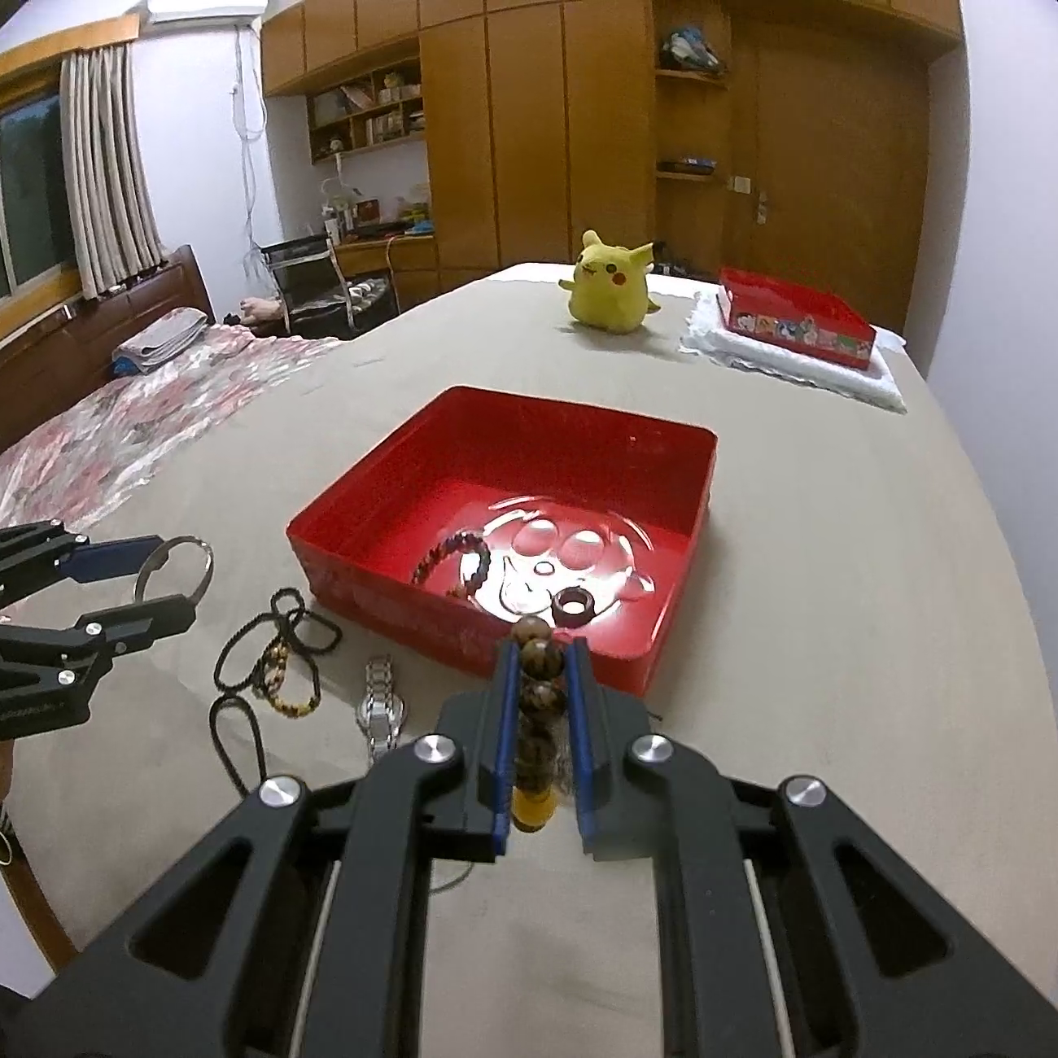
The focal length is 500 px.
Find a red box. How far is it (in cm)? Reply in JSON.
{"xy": [795, 317], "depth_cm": 62.8}
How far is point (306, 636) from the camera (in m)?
0.320
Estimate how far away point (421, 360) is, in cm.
67.7
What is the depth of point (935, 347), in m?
1.571
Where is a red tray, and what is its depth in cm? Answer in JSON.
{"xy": [579, 494], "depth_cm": 42.7}
